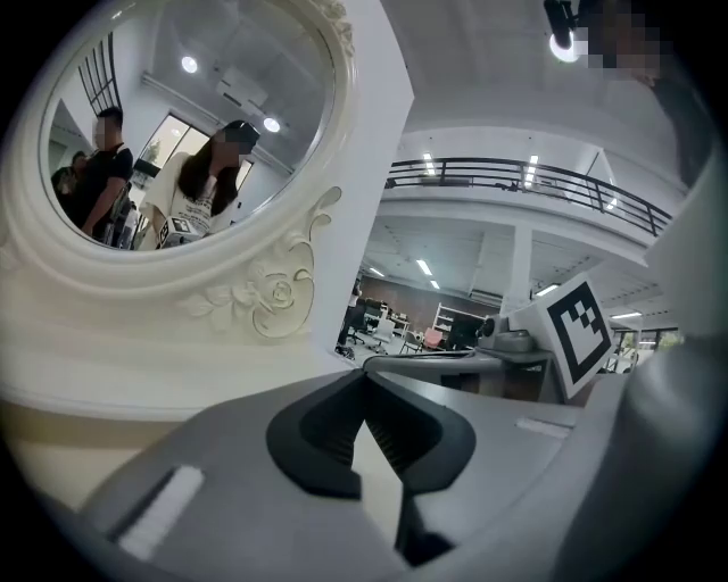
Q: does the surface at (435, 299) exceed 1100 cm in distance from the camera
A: no
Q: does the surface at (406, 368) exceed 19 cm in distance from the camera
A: no
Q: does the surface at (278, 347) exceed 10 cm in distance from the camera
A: yes
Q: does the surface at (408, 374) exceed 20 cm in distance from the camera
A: no
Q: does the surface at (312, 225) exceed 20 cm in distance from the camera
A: yes
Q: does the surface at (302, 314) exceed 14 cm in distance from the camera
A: yes
